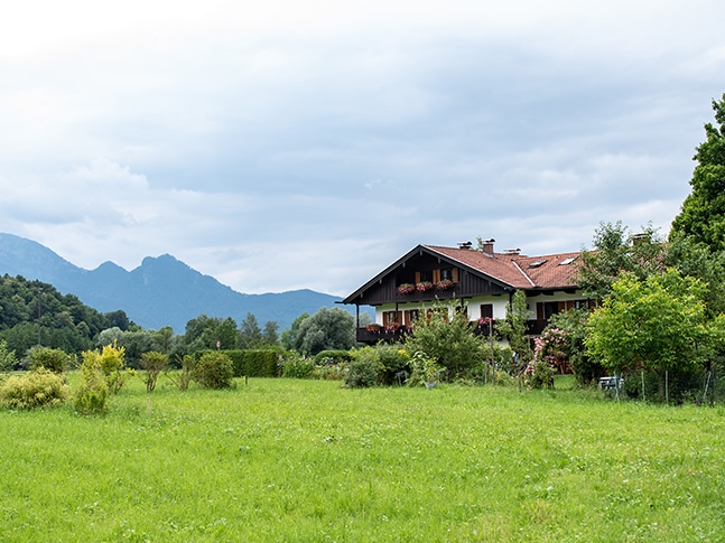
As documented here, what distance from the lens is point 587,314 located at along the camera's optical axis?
2618 centimetres

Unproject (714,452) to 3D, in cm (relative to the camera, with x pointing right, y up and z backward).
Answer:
(527, -273, -1140)

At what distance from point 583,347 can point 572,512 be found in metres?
16.2

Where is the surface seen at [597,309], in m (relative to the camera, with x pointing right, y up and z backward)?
(7.06, -1.16, -22.72)

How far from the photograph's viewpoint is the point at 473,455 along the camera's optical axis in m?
11.8

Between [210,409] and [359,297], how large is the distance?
87.4 feet

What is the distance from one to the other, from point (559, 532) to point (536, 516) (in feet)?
2.28

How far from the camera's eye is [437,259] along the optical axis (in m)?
42.4

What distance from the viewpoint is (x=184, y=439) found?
42.6 feet

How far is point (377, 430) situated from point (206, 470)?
15.5 ft

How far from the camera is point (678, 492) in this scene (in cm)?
923

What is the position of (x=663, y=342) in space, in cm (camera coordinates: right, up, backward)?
(773, -183, -1949)

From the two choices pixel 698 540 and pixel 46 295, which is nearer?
pixel 698 540

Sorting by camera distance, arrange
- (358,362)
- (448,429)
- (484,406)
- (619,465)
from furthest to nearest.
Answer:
(358,362) > (484,406) > (448,429) > (619,465)

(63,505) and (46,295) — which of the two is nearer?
(63,505)

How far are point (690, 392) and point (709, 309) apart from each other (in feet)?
10.3

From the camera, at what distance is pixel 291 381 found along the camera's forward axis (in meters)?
33.7

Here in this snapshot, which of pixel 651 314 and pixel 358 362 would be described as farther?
pixel 358 362

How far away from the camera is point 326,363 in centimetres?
3874

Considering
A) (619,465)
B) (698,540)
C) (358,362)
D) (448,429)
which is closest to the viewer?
(698,540)

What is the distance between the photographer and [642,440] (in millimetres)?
12935

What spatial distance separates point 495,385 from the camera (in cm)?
2582

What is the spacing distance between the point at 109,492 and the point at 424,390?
16.7 m
